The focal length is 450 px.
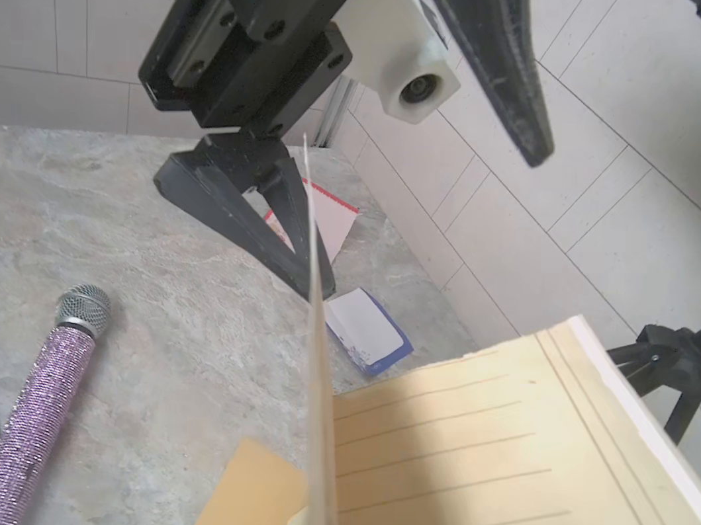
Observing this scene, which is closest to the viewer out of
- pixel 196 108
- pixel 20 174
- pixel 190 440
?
pixel 196 108

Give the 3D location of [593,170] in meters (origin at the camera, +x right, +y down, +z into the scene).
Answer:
(0.300, -0.101, 0.583)

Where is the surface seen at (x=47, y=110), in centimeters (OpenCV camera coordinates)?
(-45.2, -20.8, 66.9)

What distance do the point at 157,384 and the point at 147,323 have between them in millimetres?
75

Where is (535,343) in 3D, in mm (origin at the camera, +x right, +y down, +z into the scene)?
(59, 25, 144)

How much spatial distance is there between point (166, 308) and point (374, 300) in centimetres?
30.6

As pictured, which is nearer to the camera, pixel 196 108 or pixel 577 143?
pixel 196 108

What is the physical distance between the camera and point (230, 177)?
0.197 m

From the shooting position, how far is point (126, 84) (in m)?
0.706

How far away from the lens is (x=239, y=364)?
1.679 feet

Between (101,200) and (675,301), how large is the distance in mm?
716

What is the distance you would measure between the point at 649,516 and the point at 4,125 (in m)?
0.770

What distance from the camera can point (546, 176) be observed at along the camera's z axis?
2.056ft

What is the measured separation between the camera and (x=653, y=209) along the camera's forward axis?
53.6cm

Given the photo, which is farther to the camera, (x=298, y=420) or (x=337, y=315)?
(x=337, y=315)

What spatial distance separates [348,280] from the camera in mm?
694

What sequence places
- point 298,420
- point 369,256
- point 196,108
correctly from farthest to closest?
point 369,256 > point 298,420 > point 196,108

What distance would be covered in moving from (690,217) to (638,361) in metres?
0.221

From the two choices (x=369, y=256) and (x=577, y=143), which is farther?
(x=369, y=256)

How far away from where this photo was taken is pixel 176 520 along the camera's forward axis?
37.4 cm

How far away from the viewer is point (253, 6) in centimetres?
14.4

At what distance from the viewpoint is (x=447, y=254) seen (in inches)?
29.91

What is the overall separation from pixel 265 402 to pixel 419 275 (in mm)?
387
